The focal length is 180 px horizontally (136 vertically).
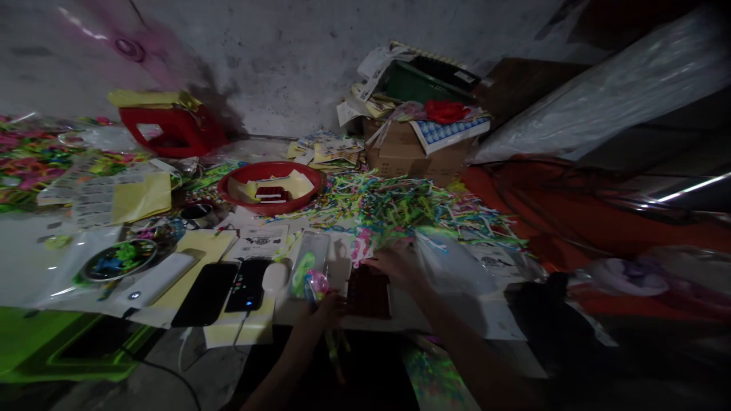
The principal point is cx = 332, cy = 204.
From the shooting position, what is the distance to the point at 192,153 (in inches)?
33.85

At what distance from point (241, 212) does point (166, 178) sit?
0.39 meters

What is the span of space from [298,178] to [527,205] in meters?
0.96

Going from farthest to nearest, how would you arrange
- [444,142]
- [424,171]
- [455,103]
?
[424,171] > [444,142] > [455,103]

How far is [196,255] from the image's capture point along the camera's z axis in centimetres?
49.6

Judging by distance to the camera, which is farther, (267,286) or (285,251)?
(285,251)

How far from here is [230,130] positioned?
1.13 m

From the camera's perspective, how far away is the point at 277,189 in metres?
0.66

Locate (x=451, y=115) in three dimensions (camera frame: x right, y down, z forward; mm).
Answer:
(360, -360, 538)

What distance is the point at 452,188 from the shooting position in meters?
0.85

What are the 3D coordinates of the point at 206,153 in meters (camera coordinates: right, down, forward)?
(-0.614, -0.334, 0.864)

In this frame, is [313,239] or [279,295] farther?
[313,239]

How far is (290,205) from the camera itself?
0.60m

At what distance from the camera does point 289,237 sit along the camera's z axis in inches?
22.13

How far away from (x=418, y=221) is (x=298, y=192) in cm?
46.2

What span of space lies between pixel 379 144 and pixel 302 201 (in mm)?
398

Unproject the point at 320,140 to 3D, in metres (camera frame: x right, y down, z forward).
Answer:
(-0.061, -0.421, 0.873)

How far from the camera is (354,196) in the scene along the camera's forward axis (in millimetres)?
675

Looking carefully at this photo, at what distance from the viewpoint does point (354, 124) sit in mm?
916

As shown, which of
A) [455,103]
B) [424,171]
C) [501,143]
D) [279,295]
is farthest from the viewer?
[501,143]

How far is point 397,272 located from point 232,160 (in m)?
0.99

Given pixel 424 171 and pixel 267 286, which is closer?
pixel 267 286

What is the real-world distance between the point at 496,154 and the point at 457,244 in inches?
32.15
